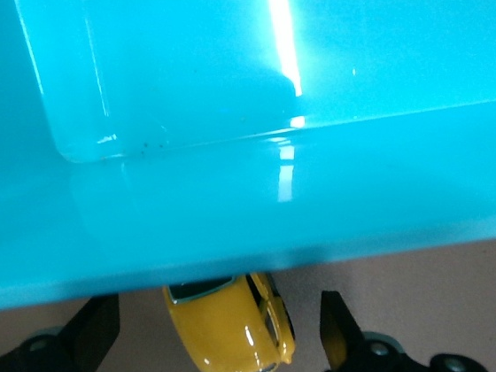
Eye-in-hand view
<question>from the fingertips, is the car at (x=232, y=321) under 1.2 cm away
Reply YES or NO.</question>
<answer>NO</answer>
